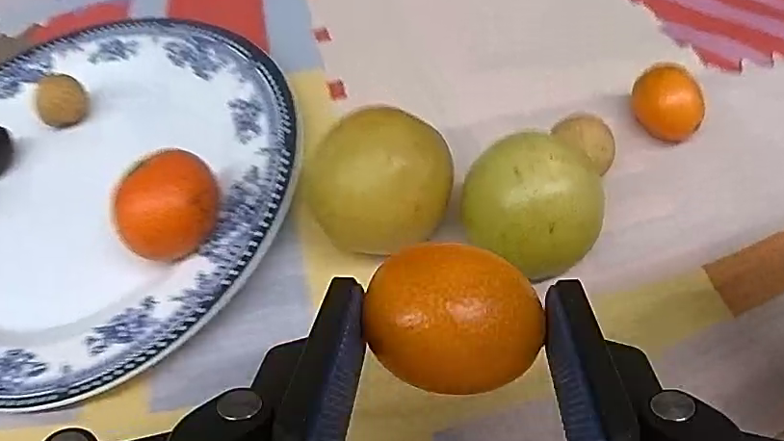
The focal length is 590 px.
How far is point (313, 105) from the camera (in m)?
0.262
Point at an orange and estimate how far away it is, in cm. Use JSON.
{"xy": [453, 318], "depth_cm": 10.8}
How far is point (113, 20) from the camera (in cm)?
31.4
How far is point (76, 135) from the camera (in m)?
0.239
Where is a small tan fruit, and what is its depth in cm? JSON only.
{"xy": [592, 127], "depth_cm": 22.4}
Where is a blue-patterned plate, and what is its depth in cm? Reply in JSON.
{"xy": [30, 309], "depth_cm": 17.3}
